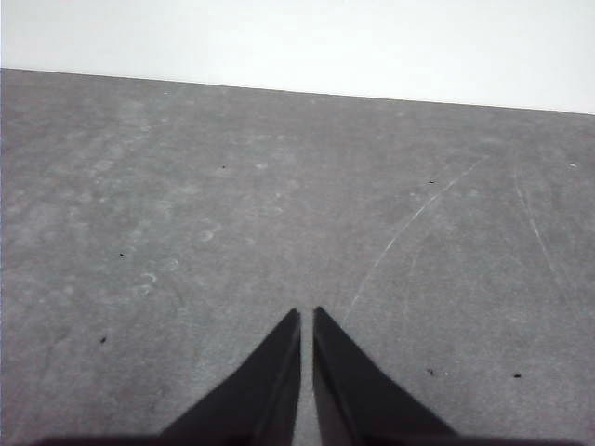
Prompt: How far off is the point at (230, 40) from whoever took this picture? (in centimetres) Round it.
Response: Depth: 64cm.

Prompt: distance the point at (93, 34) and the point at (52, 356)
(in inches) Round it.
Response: Best guess: 22in.

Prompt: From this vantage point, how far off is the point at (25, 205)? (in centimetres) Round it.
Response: Somewhere near 36cm.

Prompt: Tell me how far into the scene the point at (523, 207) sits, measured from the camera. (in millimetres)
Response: Estimated at 431mm.

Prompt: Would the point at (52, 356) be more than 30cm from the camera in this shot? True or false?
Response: false

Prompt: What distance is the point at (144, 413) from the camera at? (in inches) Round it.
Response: Estimated at 9in.

